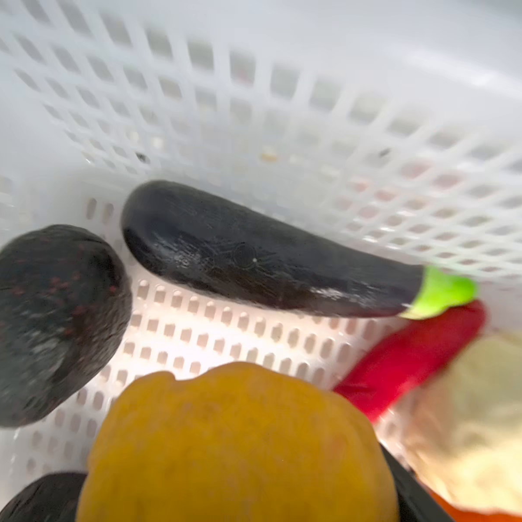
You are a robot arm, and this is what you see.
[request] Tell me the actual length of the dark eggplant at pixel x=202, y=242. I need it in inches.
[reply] 5.4 in
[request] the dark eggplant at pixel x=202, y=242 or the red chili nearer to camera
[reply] the dark eggplant
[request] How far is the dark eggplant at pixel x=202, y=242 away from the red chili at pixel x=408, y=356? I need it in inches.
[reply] 4.3 in
